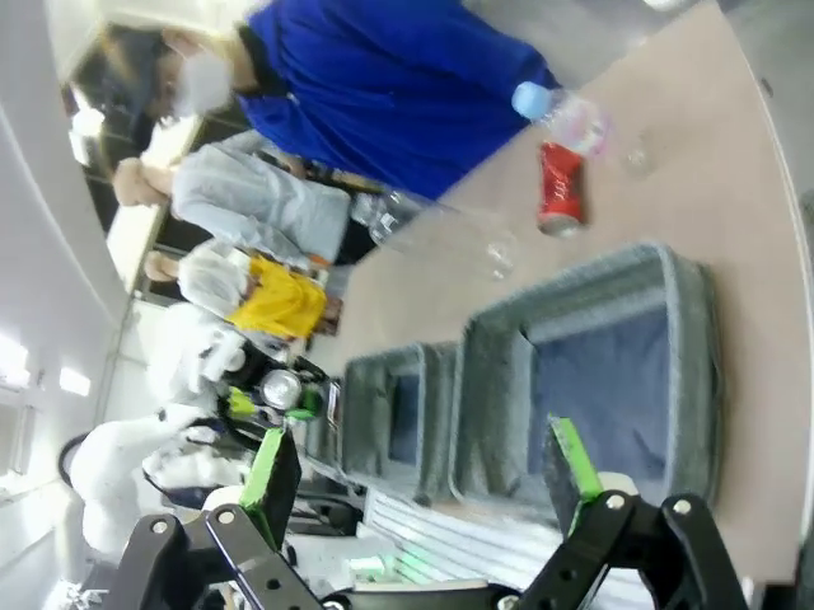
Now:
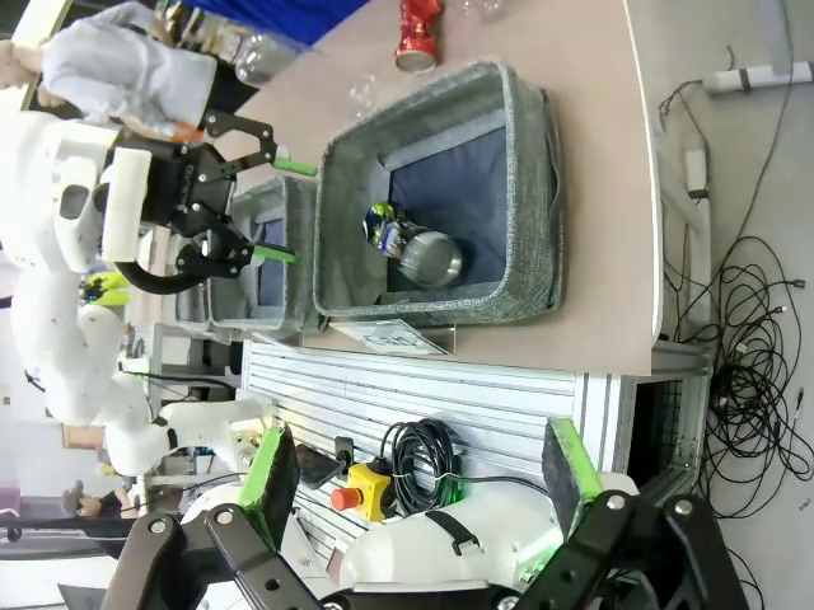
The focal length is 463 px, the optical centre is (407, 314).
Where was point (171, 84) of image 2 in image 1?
[305, 217]
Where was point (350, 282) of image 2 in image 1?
[488, 462]
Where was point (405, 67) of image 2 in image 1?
[548, 231]
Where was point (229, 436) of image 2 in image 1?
[345, 577]
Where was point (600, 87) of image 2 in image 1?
[758, 259]
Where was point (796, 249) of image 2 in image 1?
out of view
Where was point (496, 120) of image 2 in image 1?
[651, 298]
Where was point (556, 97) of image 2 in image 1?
[713, 273]
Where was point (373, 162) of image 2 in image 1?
[515, 333]
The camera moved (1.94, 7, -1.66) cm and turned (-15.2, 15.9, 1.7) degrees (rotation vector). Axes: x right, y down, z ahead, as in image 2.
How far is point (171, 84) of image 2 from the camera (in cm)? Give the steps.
Same point in image 1: (305, 217)
Lens distortion: too large to triangulate
Depth by eye ≈ 122.6 cm
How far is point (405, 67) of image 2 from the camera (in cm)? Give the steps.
Same point in image 1: (548, 231)
Lens distortion: too large to triangulate
Depth by eye ≈ 54.6 cm
